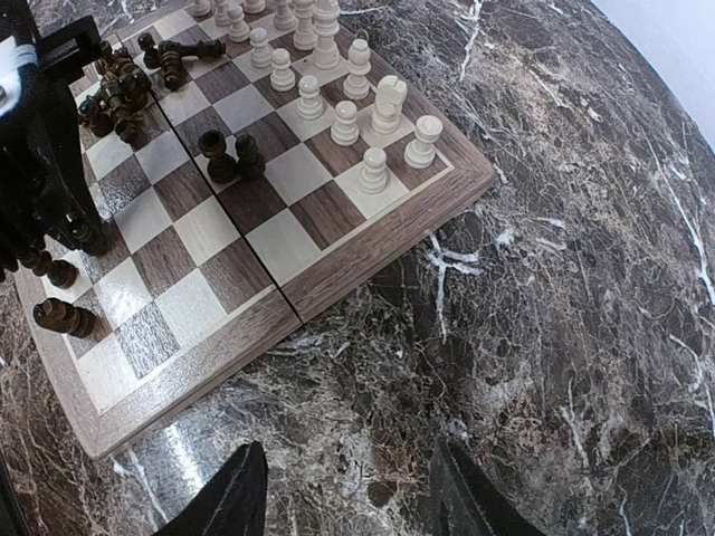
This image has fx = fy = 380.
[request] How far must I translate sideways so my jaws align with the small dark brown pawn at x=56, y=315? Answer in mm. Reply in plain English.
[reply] Measured sideways from the fingers, the position of the small dark brown pawn at x=56, y=315 is 141 mm left.
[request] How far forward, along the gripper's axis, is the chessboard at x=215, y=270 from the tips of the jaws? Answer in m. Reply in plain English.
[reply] The approach depth from the fingertips to the chessboard at x=215, y=270 is about 0.107 m.
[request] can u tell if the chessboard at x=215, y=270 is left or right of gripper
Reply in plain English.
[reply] The lateral correction needed for the chessboard at x=215, y=270 is to the left.
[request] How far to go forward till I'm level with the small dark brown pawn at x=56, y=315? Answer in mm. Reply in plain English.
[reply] The approach-axis offset between the TCP and the small dark brown pawn at x=56, y=315 is 60 mm.
